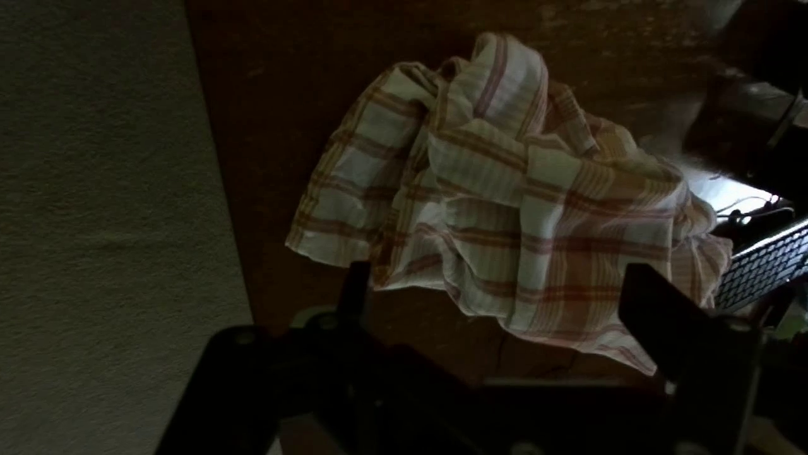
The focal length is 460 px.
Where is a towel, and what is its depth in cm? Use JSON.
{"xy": [497, 194], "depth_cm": 25.0}
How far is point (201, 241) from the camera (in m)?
1.007
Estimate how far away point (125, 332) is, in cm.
100.5
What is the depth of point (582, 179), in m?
0.245
